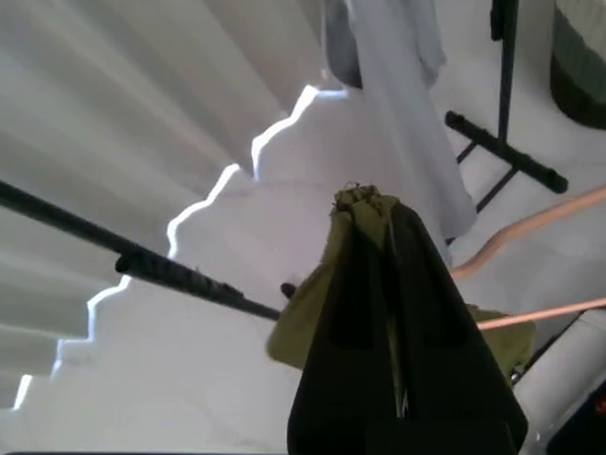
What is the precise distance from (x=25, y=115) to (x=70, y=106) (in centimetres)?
9.3

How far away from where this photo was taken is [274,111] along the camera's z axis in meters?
1.439

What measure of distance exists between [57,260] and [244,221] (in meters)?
0.553

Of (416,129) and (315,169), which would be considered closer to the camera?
(416,129)

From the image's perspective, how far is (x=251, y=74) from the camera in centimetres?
128.1

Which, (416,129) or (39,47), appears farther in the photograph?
(39,47)

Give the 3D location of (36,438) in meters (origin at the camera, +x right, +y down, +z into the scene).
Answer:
(-0.851, 0.681, 1.426)

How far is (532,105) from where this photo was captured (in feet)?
3.837

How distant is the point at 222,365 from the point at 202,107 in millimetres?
757

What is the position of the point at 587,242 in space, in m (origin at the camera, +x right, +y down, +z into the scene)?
(0.716, 0.038, 0.989)

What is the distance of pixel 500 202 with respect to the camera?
3.647 ft

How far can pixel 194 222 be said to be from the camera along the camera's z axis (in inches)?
58.97

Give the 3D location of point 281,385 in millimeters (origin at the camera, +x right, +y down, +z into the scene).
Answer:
(-58, 439, 1172)

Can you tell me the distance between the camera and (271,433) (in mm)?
1138

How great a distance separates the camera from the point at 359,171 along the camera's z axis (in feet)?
4.306

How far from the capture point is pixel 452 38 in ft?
4.444

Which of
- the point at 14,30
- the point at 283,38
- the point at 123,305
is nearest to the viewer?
the point at 14,30

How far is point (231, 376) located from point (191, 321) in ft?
0.761

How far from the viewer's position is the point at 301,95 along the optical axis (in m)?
1.458

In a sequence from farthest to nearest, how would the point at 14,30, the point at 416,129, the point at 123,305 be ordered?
1. the point at 123,305
2. the point at 14,30
3. the point at 416,129

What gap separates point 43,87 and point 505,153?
115.6cm

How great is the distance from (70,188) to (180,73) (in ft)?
1.387

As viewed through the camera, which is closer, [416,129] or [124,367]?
[416,129]
